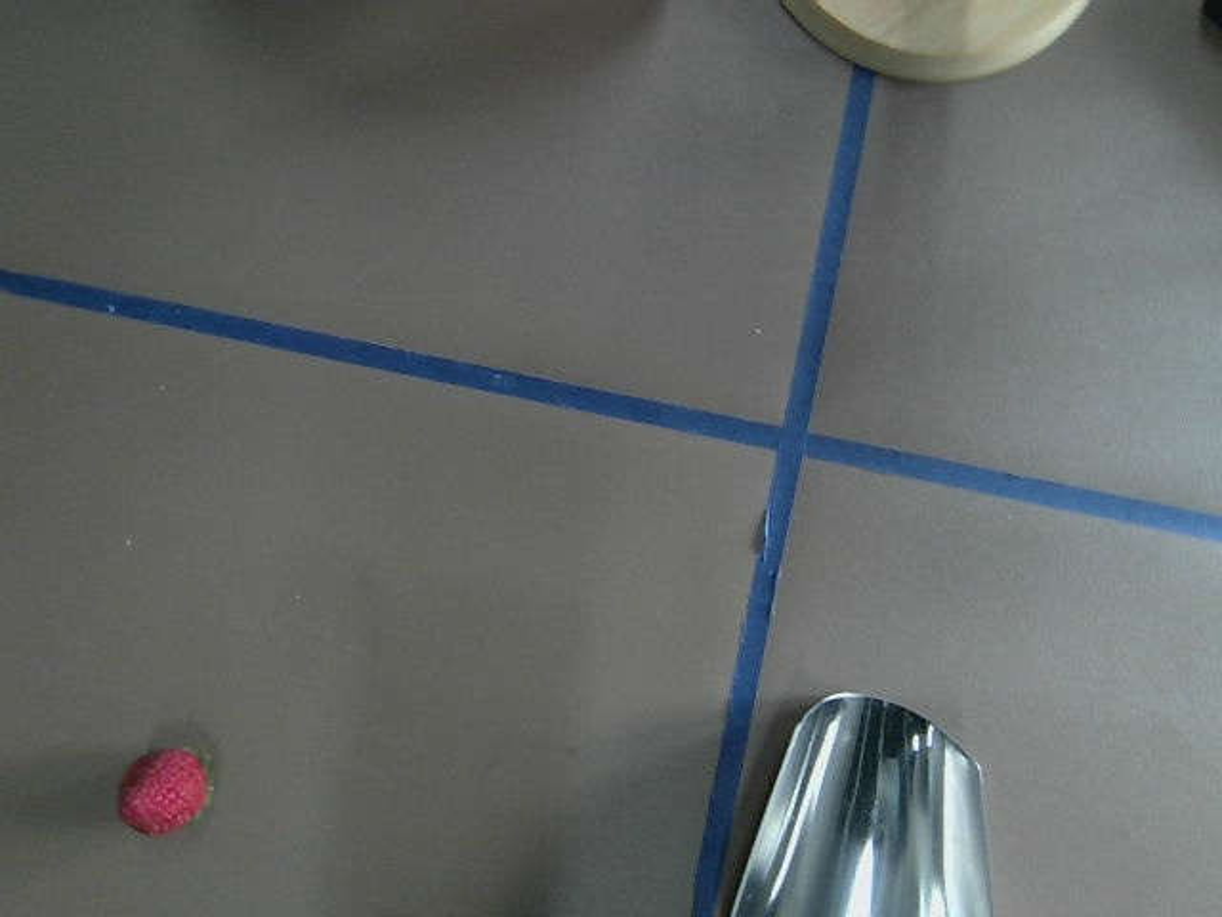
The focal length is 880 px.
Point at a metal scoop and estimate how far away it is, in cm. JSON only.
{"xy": [871, 830], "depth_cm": 33.0}
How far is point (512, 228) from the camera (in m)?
0.366
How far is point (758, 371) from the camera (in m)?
0.360
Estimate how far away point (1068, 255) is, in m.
0.361
